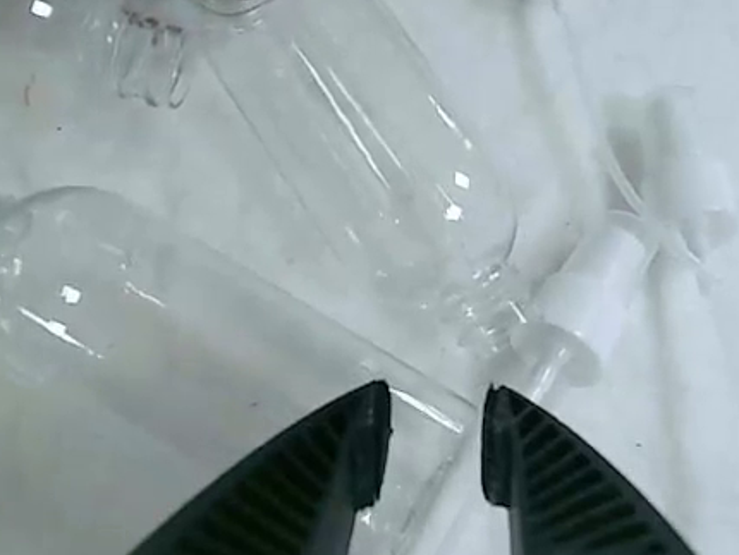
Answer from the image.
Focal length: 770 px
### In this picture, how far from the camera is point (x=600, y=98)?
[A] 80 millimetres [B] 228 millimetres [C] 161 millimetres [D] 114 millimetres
B

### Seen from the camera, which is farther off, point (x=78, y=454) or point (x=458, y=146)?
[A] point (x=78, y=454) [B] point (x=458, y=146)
B

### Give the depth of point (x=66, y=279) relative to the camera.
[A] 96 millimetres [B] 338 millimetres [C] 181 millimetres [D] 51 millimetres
C

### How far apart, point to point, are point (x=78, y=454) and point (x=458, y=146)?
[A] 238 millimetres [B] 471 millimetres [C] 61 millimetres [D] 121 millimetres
D

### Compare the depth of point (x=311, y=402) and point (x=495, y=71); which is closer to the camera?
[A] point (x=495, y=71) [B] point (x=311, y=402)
B

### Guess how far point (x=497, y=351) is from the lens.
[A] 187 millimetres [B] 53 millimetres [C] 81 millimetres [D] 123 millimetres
A

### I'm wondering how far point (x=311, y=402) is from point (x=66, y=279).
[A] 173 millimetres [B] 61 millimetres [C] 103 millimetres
B

